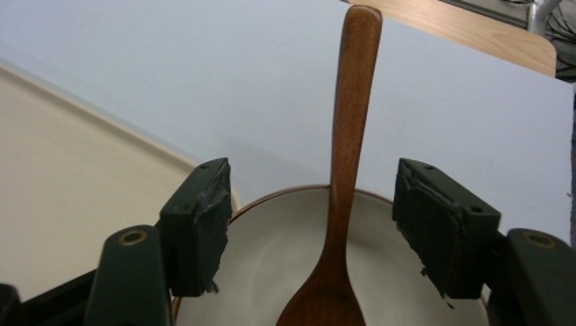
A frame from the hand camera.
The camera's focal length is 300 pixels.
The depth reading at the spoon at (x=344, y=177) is 4 in.
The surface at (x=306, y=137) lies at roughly 9 in from the camera.
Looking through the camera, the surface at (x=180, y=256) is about 3 in away.
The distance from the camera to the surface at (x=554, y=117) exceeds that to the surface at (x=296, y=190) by 6 in.
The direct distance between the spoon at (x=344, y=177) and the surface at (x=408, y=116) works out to 7 in.
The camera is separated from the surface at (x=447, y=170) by 9 in.
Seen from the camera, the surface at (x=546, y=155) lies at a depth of 9 in.
